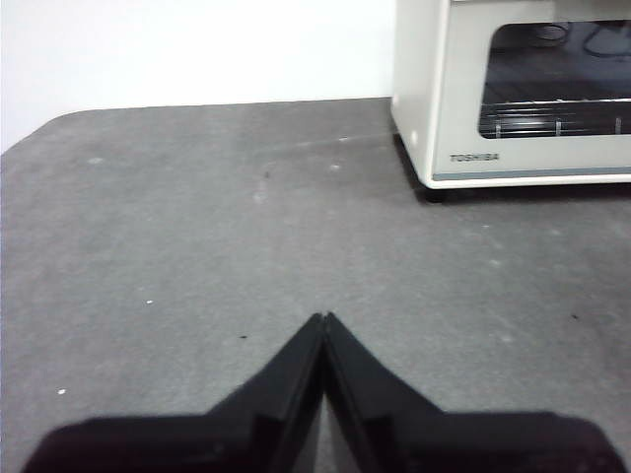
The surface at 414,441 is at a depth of 0.053 metres.
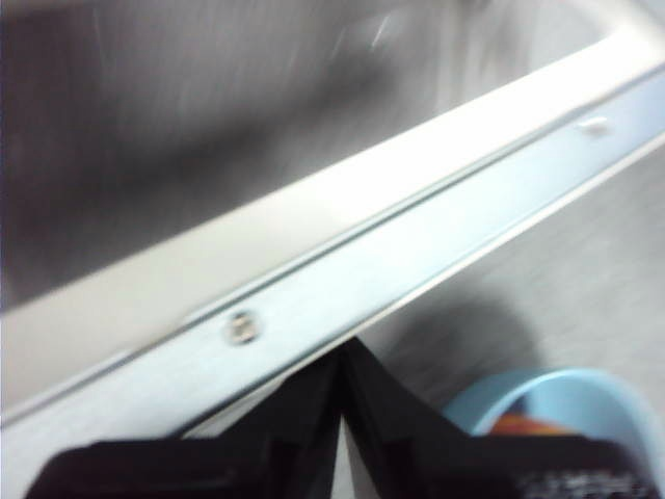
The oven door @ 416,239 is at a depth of 0.115 metres.
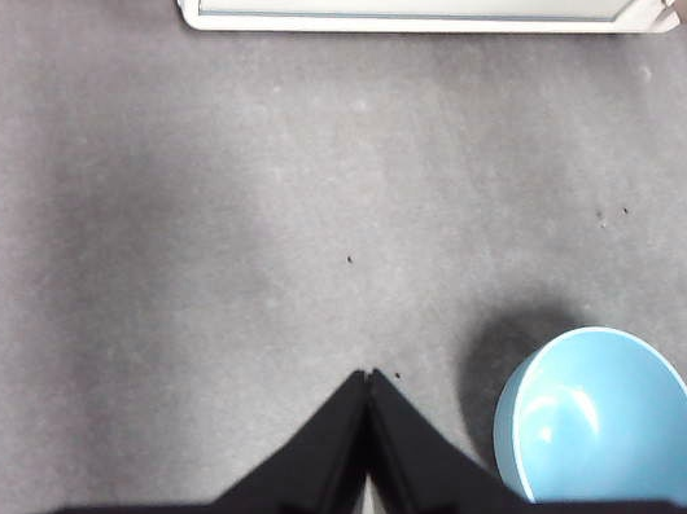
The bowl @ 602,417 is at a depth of 0.357 metres.
